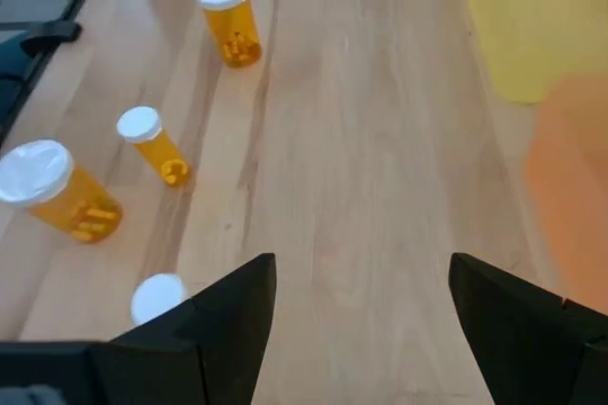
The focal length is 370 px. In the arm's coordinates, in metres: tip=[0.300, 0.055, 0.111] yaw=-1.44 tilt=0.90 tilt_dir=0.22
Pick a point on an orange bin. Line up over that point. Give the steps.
Orange bin: pixel (607, 155)
Spot straight below the gripper: (366, 343)
Gap right in the picture ~ 0.182 m
Gap up in the picture ~ 0.128 m
Picture right, in the arm's axes = (cos(yaw), sin(yaw)) = (cos(-1.44), sin(-1.44)) = (0.130, -0.991)
Picture up, in the arm's axes = (-sin(yaw), cos(yaw)) = (0.991, 0.130)
Move = gap right * picture right + gap up * picture up = 0.182 * (0.130, -0.991) + 0.128 * (0.991, 0.130) = (0.151, -0.164) m
Goal = tip + move = (0.300, 0.055) + (0.151, -0.164) = (0.451, -0.109) m
Length of the move = sqrt(0.151**2 + (-0.164)**2) = 0.223 m
Lined up before the move (within 0.02 m)? 0.223 >= 0.02, so no
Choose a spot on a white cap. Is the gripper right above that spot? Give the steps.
White cap: pixel (30, 173)
Spot straight below the gripper: (366, 343)
Gap right in the picture ~ -0.192 m
Gap up in the picture ~ 0.084 m
Picture right, in the arm's axes = (cos(yaw), sin(yaw)) = (cos(-1.44), sin(-1.44)) = (0.130, -0.991)
Picture up, in the arm's axes = (-sin(yaw), cos(yaw)) = (0.991, 0.130)
Move = gap right * picture right + gap up * picture up = -0.192 * (0.130, -0.991) + 0.084 * (0.991, 0.130) = (0.058, 0.201) m
Goal = tip + move = (0.300, 0.055) + (0.058, 0.201) = (0.358, 0.256) m
Length of the move = sqrt(0.058**2 + 0.201**2) = 0.209 m
Lined up (within 0.02 m)? 0.209 >= 0.02, so no
